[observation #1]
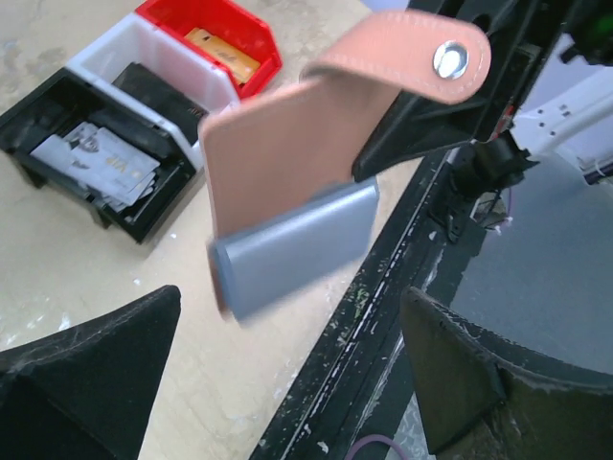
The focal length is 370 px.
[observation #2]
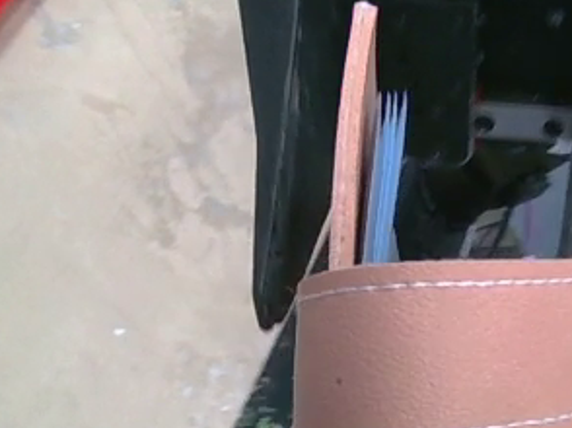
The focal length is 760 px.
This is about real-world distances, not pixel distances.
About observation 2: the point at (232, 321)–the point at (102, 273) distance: 9.5 cm
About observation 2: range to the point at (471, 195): 51.3 cm
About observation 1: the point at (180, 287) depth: 45.8 cm
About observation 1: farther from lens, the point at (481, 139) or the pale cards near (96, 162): the pale cards near (96, 162)
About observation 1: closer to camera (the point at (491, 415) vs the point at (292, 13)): the point at (491, 415)
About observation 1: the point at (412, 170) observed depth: 65.0 cm
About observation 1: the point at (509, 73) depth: 17.5 cm
